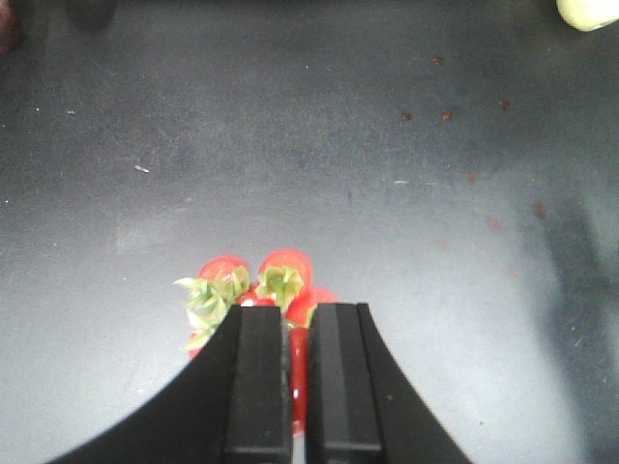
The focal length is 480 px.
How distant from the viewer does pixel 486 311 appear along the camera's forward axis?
480 mm

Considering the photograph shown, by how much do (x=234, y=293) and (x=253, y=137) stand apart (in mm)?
340

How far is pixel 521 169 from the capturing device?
1.760ft

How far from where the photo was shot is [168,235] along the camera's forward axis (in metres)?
0.482

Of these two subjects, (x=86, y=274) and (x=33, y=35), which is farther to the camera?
(x=33, y=35)

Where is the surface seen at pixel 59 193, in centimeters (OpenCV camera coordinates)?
(-24.3, -2.0, 48.8)

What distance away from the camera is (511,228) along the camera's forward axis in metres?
0.511

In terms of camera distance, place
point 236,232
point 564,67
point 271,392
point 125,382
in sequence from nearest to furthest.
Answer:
point 271,392
point 125,382
point 236,232
point 564,67

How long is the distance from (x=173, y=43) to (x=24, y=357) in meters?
0.366

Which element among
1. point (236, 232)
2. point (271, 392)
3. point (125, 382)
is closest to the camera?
point (271, 392)

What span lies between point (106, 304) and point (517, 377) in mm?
399

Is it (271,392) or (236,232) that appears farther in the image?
(236,232)

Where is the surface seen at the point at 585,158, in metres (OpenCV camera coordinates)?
(0.329, -0.063, 0.547)

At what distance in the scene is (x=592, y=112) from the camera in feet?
1.868

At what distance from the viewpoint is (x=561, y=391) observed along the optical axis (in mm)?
460

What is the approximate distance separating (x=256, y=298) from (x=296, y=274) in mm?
20

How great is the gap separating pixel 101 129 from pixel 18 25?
14.8 cm

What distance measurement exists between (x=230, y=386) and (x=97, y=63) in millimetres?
549

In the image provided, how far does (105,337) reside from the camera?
44.6 centimetres

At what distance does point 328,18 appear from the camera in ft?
1.931

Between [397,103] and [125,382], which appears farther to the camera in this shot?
[397,103]

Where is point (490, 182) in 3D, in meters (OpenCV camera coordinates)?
(0.214, -0.034, 0.528)

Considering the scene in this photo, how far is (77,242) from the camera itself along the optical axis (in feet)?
1.552
